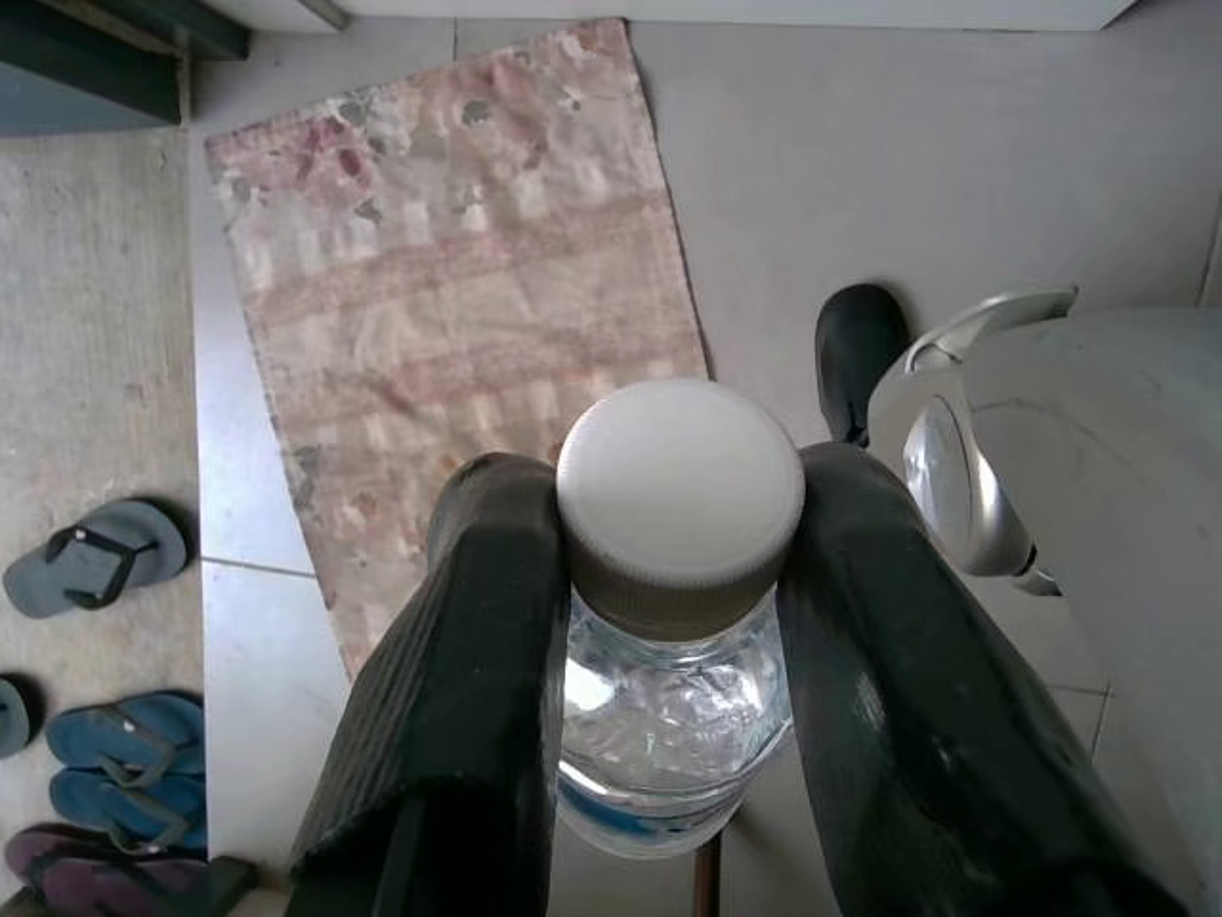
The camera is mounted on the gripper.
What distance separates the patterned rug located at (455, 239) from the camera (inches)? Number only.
26.4
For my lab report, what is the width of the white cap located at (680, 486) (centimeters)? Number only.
2.5
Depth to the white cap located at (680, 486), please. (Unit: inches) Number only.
3.2
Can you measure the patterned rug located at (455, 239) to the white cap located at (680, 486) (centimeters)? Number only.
63.7
